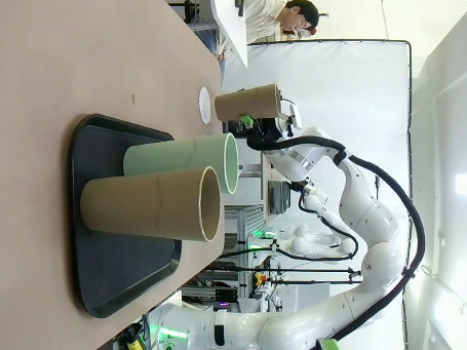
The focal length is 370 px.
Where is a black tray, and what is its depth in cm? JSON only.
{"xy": [116, 267], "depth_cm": 51.2}
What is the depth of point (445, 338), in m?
3.04
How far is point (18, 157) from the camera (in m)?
0.32
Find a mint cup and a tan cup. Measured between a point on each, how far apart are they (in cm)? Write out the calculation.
Mint cup: pixel (217, 152), depth: about 47.5 cm
Tan cup: pixel (172, 205), depth: about 38.4 cm
Gap across the image: about 8.5 cm
Depth gap = 47.5 - 38.4 = 9.1 cm
Distance = sqrt(gap across the image^2 + depth gap^2) = sqrt(8.5^2 + 9.1^2) = 12.5 cm
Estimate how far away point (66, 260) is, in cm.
40.5
